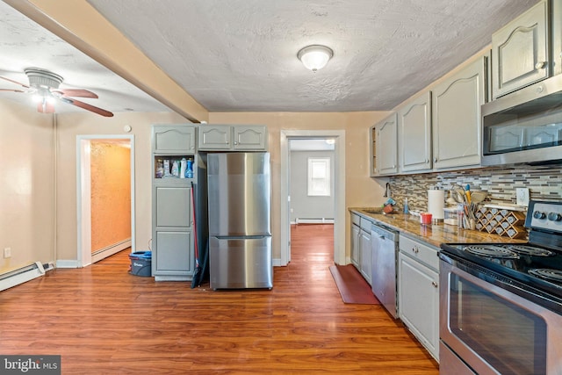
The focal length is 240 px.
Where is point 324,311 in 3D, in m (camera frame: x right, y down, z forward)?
(0.44, 1.25, 2.42)

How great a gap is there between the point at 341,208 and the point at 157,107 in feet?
10.1

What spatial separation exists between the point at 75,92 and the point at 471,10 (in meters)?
3.30

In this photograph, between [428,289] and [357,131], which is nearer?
[428,289]

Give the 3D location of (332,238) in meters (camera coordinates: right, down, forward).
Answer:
(1.18, 1.17, 5.52)

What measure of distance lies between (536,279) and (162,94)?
2971 millimetres

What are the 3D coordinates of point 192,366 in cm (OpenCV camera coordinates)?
(-63, 128, 172)

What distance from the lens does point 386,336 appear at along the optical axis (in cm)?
202

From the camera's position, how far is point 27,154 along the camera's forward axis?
10.8ft

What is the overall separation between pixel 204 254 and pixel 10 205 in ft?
8.31

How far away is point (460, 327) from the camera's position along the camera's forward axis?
1.35 meters

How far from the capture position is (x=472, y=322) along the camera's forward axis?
128cm

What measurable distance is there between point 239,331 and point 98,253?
327 centimetres

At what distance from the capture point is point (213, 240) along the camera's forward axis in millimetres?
2910

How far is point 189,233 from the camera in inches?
123

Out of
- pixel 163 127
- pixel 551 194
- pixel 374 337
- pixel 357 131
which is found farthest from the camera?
pixel 357 131

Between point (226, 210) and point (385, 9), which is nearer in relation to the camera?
point (385, 9)

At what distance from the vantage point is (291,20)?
1647 mm

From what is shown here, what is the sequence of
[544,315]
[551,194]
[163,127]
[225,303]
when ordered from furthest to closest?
1. [163,127]
2. [225,303]
3. [551,194]
4. [544,315]

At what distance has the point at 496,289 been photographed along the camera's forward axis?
44.1 inches

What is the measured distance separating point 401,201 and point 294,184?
4.19 metres

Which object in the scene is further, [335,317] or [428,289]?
[335,317]

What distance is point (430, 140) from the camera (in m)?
2.26
